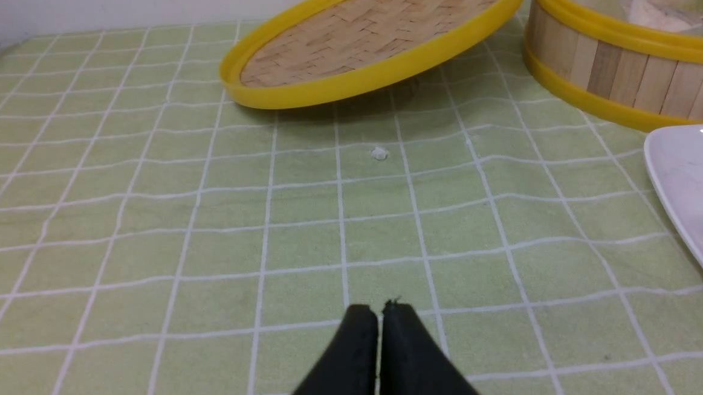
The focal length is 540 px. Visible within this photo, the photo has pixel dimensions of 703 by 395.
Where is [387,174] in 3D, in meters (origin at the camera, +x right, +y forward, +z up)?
(0.025, 0.376, 0.016)

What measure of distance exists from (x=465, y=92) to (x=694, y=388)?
0.909 feet

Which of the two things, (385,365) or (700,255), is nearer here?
(385,365)

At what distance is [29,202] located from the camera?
0.380m

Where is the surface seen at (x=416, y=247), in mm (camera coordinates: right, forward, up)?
(38, 322, -30)

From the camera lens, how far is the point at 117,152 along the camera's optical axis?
41.9cm

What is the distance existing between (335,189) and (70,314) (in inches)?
6.75

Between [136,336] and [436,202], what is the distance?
0.191m

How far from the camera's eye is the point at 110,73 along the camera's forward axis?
51.8 centimetres

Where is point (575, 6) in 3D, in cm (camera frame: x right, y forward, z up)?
(16.2, 39.5, 13.8)

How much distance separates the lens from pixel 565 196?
0.346 m

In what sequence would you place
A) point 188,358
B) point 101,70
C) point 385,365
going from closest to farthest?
point 385,365, point 188,358, point 101,70

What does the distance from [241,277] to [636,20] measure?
1.181 feet

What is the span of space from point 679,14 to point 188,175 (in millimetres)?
394

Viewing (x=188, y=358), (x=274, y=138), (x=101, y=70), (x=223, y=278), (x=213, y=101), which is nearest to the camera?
(x=188, y=358)

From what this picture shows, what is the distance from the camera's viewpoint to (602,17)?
1.241ft

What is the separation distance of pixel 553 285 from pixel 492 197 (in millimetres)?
74

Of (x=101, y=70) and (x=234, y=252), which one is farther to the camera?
(x=101, y=70)

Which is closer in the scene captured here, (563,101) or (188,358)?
(188,358)

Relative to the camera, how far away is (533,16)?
1.487ft

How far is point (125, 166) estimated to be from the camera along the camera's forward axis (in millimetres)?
402

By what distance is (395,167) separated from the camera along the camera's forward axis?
381 millimetres

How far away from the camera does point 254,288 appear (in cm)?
30.7
